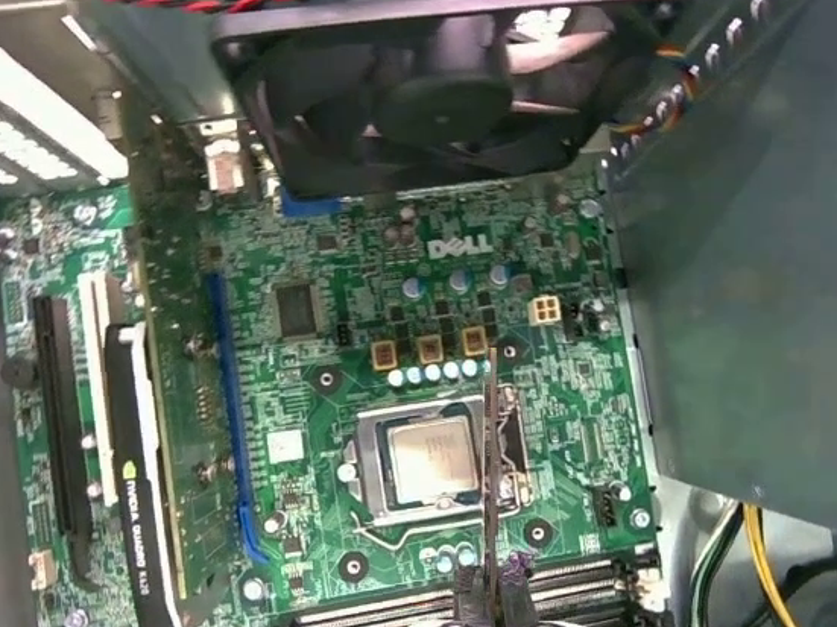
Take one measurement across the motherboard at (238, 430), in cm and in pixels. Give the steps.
Physical size ≈ 24.4 cm
Edge pixels: (19, 450), (632, 395)
Size in the image = √((632 − 19)² + (450 − 395)²) = 615 px
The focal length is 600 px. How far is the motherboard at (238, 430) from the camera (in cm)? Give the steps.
Depth = focal length × physical size / size in the image = 600 × 24.4 / 615 = 23.8 cm
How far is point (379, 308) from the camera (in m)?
0.246
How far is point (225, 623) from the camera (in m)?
0.231
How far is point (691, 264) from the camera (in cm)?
20.9
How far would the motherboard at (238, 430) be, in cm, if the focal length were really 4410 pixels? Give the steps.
Depth = focal length × physical size / size in the image = 4410 × 24.4 / 615 = 175.0 cm
